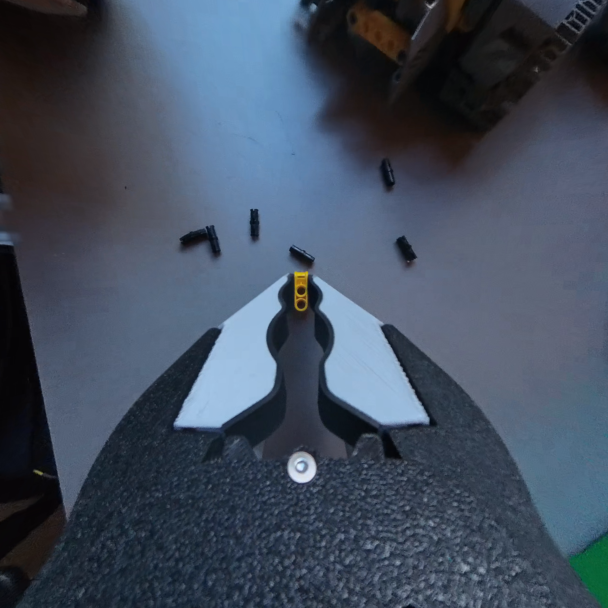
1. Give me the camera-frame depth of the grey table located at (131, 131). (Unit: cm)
Approx. 16.3 cm.
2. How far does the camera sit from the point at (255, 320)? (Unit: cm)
Approx. 9.9 cm.
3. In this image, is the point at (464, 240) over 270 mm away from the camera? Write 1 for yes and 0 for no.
0
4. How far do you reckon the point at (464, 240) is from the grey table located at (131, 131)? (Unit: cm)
Approx. 22.2 cm.
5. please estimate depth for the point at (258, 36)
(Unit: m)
Approx. 0.167 m.
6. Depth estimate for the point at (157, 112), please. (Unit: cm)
Approx. 16.4 cm.
